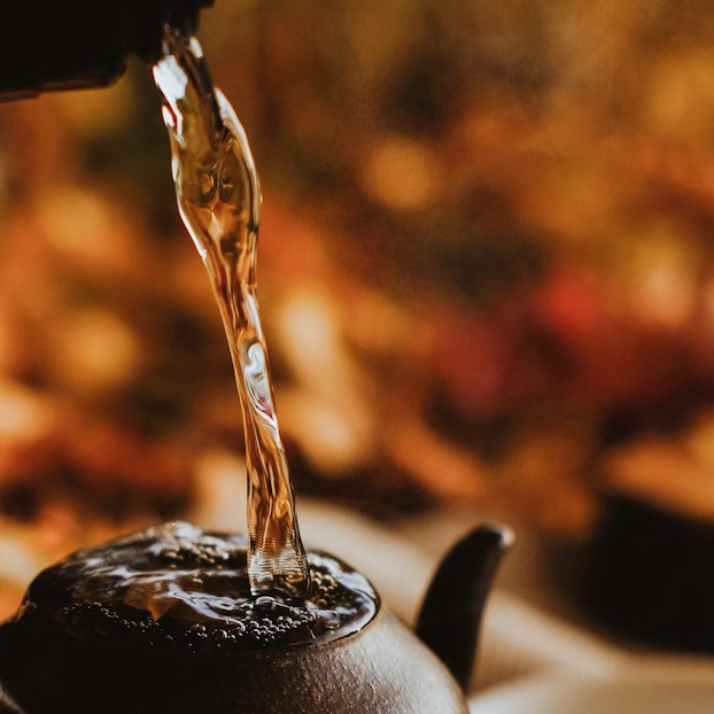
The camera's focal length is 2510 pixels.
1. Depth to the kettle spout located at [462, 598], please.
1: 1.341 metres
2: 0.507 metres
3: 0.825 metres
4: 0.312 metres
2
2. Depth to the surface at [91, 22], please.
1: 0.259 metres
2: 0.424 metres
2
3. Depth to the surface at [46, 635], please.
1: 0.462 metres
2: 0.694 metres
1
